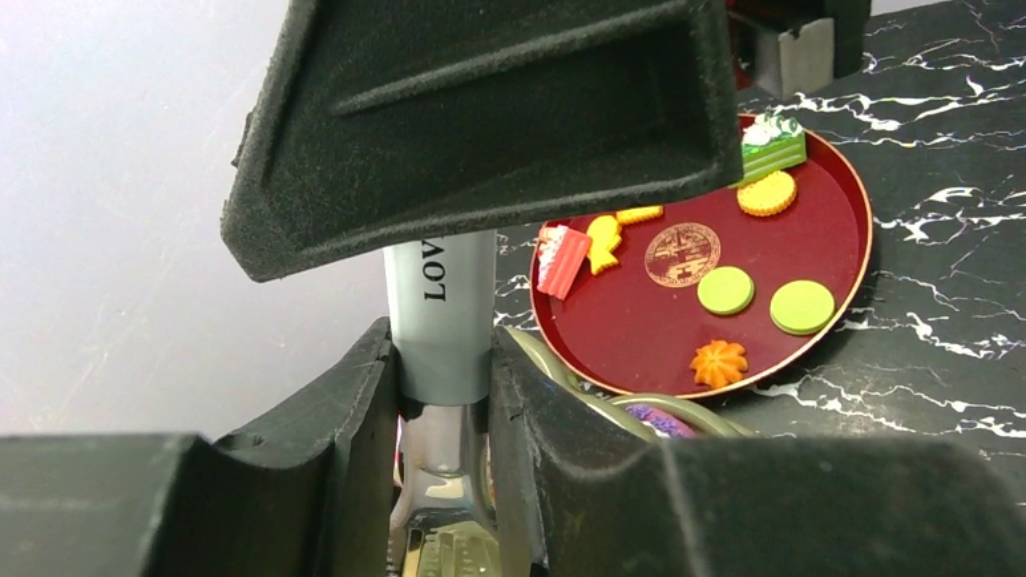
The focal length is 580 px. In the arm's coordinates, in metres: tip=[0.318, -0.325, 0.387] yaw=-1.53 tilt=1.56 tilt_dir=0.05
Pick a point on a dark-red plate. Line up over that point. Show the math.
Dark-red plate: at (629, 327)
Going straight down, the gripper lands at: (752, 571)
Error right in the image ~ -0.045 m
Error up in the image ~ 0.211 m
Image right, in the arm's axes = (cos(yaw), sin(yaw)) = (cos(-1.53), sin(-1.53)) = (0.041, -0.999)
Image up, in the arm's axes = (-sin(yaw), cos(yaw)) = (0.999, 0.041)
Move = error right * image right + error up * image up = -0.045 * (0.041, -0.999) + 0.211 * (0.999, 0.041) = (0.209, 0.054) m
New position = tip + move = (0.318, -0.325) + (0.209, 0.054) = (0.527, -0.271) m
Distance to move = sqrt(0.209**2 + 0.054**2) = 0.216 m
Lined up before moving (within 0.02 m)? 0.216 >= 0.02, so no
